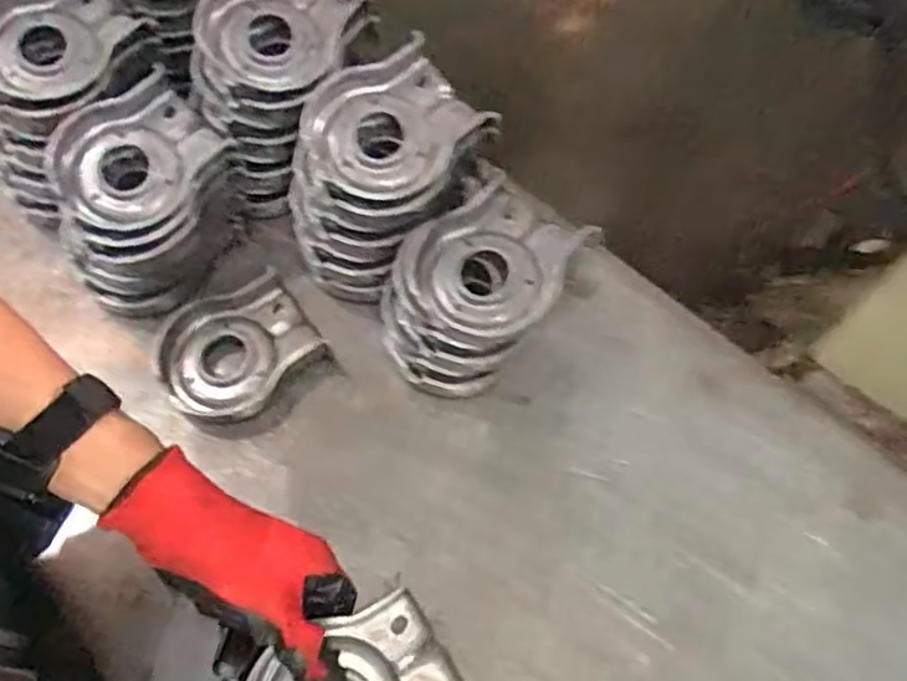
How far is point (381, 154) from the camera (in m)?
0.521
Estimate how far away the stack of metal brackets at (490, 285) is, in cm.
56.7
